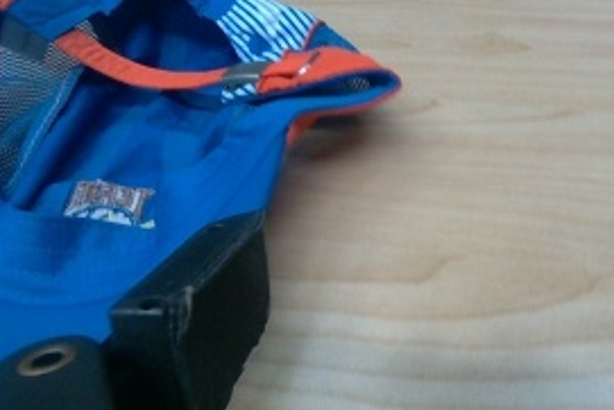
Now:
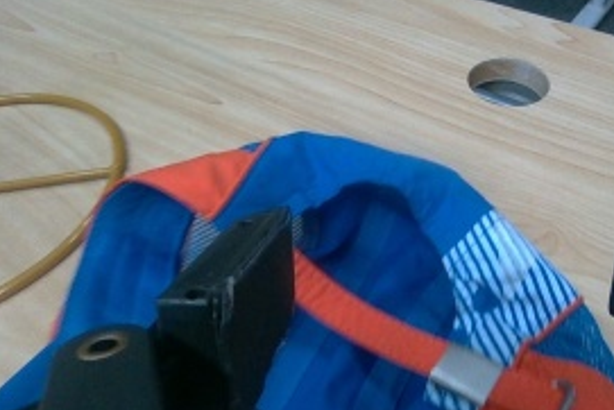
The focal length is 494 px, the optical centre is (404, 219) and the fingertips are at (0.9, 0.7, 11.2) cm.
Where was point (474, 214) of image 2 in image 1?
out of view
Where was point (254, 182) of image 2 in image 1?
out of view
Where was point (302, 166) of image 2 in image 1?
out of view
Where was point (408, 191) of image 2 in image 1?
out of view
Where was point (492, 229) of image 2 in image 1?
out of view
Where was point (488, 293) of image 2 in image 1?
[257, 37]
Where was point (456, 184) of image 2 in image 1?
out of view
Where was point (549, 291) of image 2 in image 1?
[298, 20]
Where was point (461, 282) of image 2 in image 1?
[235, 35]
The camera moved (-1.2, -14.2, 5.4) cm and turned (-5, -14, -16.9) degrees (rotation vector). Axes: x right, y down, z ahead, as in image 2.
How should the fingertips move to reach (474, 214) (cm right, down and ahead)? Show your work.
Match in image 1: out of view, so can't triangulate
Depth by eye ≈ 18.6 cm
Right of the camera = (x - centre x) · depth / focal length = (474 - 404) · 18.6 / 494 = 2.6 cm
Down from the camera = (y - centre y) · depth / focal length = (214 - 219) · 18.6 / 494 = -0.2 cm
From the fingertips = (right, down, depth) - fingertips = (2.6, -0.2, 18.6) - (0.9, 0.7, 11.2) = (1.7, -0.9, 7.4) cm
Would the fingertips close on that exact spot? no
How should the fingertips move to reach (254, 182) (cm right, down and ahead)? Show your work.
Match in image 1: out of view, so can't triangulate
Depth by eye ≈ 18.4 cm
Right of the camera = (x - centre x) · depth / focal length = (254 - 404) · 18.4 / 494 = -5.6 cm
Down from the camera = (y - centre y) · depth / focal length = (182 - 219) · 18.4 / 494 = -1.4 cm
From the fingertips = (right, down, depth) - fingertips = (-5.6, -1.4, 18.4) - (0.9, 0.7, 11.2) = (-6.5, -2.1, 7.2) cm
Would the fingertips close on that exact spot? no
